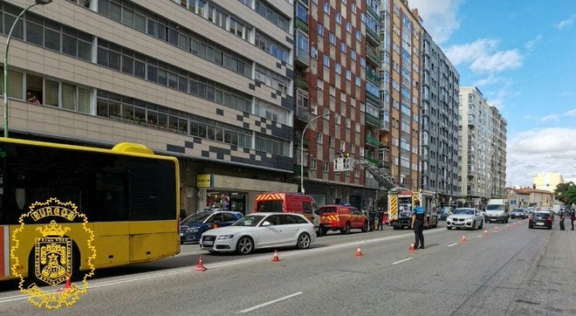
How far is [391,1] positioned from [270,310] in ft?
241

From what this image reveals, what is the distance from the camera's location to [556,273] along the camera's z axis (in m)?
12.5

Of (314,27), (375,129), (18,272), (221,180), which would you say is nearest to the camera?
(18,272)

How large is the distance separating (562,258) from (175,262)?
40.6ft

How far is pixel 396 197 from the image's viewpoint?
3680 cm

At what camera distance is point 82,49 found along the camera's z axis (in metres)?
26.5

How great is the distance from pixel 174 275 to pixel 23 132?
15.6 meters

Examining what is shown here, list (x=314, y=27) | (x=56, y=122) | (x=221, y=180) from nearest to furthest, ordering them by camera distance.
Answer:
1. (x=56, y=122)
2. (x=221, y=180)
3. (x=314, y=27)

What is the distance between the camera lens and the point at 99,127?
2686cm

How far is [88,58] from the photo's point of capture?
2676 centimetres

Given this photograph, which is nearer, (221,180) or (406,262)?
(406,262)

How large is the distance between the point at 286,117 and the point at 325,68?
34.6 ft

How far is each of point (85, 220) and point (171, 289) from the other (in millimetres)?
2644

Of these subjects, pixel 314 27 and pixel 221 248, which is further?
pixel 314 27

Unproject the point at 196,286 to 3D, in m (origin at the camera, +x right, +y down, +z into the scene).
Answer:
(-1.76, 2.49, 9.69)

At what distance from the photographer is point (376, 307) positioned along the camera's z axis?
7.88 metres

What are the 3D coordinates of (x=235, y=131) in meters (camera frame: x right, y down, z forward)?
(-4.08, -2.06, 38.66)

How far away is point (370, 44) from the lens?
69.1 metres

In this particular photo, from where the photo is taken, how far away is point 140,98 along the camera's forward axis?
97.6ft

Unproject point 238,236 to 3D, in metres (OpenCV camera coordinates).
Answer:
(-1.54, 2.44, 15.62)

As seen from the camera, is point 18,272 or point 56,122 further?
point 56,122

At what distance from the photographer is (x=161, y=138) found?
31273mm

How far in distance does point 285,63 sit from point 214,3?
36.7 feet
